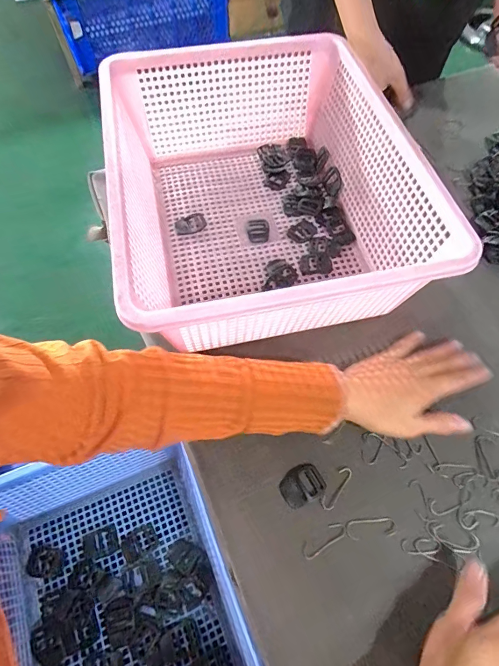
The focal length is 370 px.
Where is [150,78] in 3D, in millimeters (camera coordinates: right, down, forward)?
(-131, -335, 486)

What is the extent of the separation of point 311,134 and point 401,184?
23.8 centimetres

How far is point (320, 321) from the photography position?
404 mm

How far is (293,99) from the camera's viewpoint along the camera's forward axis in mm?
546

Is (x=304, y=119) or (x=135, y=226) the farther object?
(x=304, y=119)

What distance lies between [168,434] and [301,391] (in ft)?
0.383

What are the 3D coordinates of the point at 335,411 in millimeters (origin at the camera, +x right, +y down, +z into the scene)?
(75, 68, 321)

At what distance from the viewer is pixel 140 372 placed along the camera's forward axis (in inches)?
11.36

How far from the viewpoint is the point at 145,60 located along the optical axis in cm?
47.1

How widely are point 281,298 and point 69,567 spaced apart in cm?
38.2

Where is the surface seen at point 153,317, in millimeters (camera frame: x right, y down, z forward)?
(-72, -11, 275)

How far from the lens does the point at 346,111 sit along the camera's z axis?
497 millimetres

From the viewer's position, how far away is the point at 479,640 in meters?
0.260

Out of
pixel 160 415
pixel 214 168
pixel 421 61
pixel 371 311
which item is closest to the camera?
pixel 160 415

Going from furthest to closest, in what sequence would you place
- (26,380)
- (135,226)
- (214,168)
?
(214,168) → (135,226) → (26,380)

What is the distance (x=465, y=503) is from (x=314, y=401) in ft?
0.561

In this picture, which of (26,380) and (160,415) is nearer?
(26,380)

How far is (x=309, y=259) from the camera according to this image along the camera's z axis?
463 millimetres

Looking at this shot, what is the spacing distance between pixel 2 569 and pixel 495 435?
514 millimetres

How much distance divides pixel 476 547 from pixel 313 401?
0.189 metres

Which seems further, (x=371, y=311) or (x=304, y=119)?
(x=304, y=119)

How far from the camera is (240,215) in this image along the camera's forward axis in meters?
0.507

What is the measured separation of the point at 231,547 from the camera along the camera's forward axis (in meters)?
0.324
